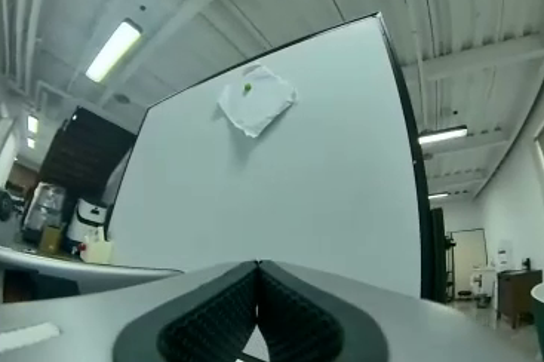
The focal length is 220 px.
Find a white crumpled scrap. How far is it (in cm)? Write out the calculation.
Position in the image: (254, 101)
Edges: (228, 122), (279, 76)
Size in pixels = sqrt((279 - 228)^2 + (122 - 76)^2) = 69 px
Real size ≈ 20.0 cm
Distance from the camera = focal length * real size / size in pixels = 220 * 20.0 / 69 = 63.8 cm
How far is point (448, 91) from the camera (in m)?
2.061
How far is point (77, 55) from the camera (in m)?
2.152
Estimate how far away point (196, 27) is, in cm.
183.6
